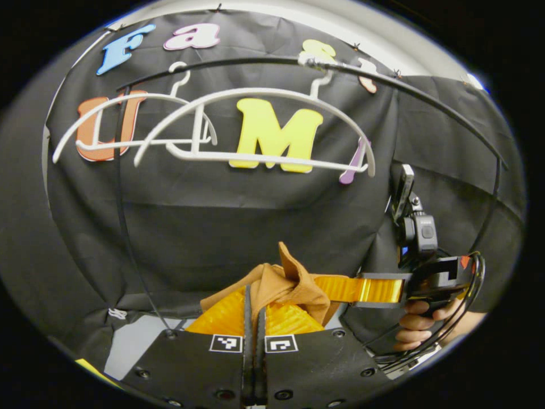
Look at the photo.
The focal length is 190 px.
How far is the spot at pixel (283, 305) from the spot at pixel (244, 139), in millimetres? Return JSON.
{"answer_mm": 563}
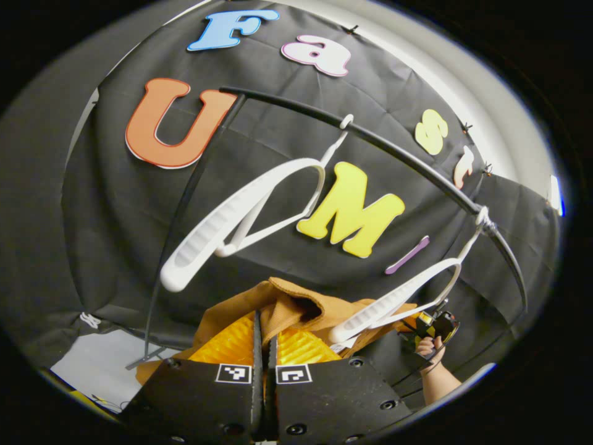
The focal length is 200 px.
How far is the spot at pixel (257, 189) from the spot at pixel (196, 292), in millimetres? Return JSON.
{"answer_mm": 674}
